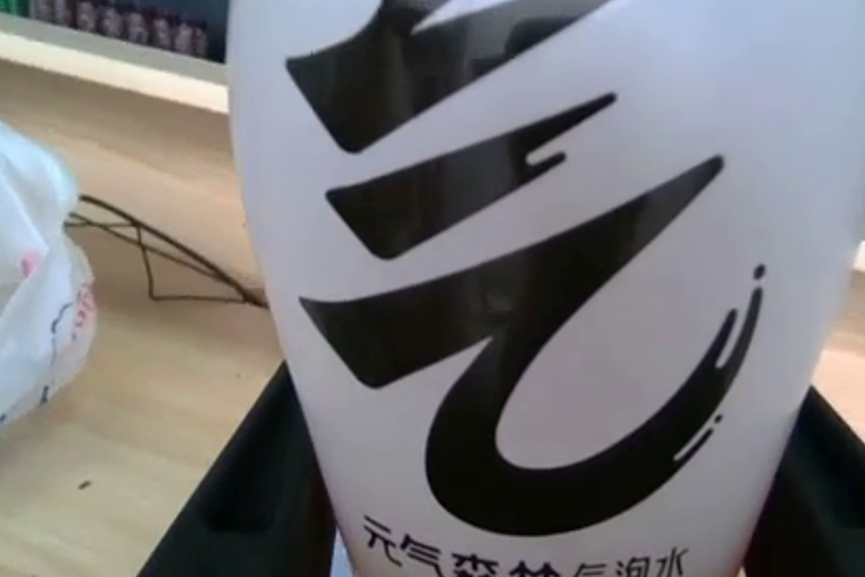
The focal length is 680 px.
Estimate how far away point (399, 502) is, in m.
0.076
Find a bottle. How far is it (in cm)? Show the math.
Location: (549, 485)
Edges: (282, 336), (826, 336)
Apparent span = 826 - 282 = 544 px
True span: about 5.8 cm
Depth = focal length * true span / apparent span = 680 * 5.8 / 544 = 7.2 cm
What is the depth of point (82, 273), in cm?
38.4
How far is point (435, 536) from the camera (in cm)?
7.6
